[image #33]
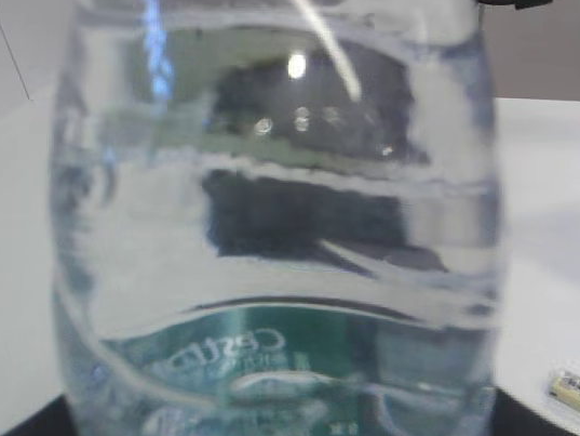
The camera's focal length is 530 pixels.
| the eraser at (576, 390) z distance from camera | 403 millimetres. |
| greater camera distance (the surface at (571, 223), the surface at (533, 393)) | The surface at (571, 223). |
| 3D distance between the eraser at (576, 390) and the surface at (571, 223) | 224 millimetres. |
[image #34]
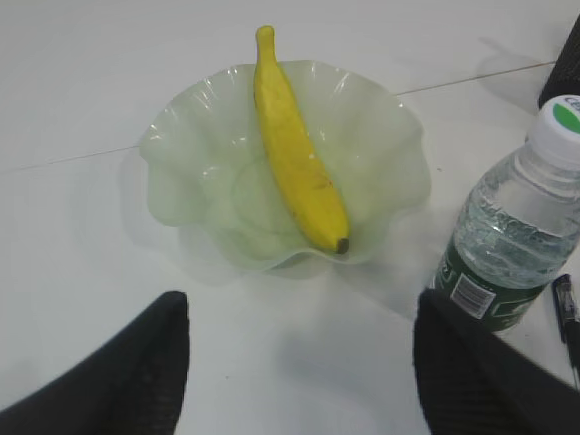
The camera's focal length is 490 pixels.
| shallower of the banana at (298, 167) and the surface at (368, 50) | The banana at (298, 167). |
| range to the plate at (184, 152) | 397 millimetres. |
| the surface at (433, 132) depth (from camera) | 455 millimetres. |
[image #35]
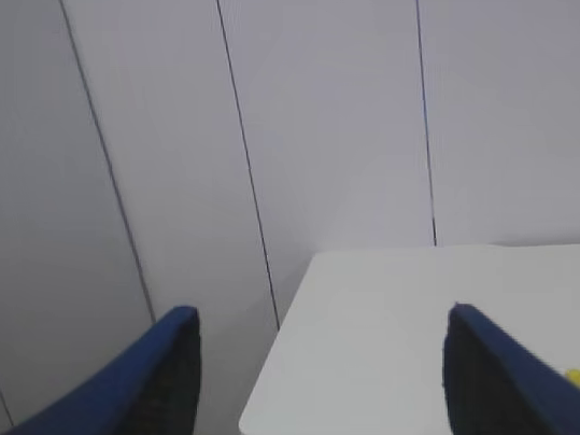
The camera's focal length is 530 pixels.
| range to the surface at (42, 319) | 1096 millimetres. |
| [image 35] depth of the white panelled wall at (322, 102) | 1112 millimetres. |
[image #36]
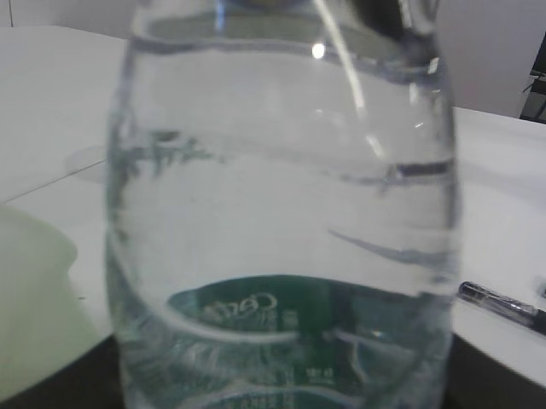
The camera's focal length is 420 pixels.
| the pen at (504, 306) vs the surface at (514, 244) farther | The surface at (514, 244). |
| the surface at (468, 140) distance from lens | 505 millimetres. |
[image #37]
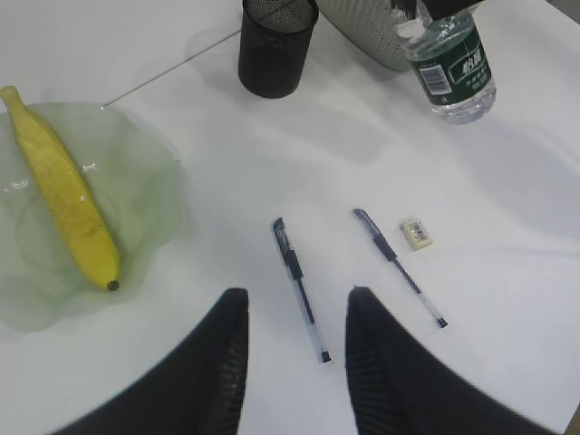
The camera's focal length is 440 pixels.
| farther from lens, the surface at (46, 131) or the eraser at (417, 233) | The eraser at (417, 233). |
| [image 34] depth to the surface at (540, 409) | 71 millimetres. |
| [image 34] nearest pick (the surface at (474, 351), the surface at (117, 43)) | The surface at (474, 351). |
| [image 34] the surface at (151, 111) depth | 476 millimetres. |
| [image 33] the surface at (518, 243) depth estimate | 554 millimetres. |
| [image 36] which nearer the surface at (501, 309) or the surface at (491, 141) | The surface at (501, 309). |
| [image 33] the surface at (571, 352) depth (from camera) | 444 millimetres. |
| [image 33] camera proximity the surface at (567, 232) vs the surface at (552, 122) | The surface at (567, 232). |
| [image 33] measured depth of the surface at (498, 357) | 447 millimetres. |
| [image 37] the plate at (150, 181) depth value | 434 millimetres. |
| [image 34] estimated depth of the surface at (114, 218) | 397 millimetres. |
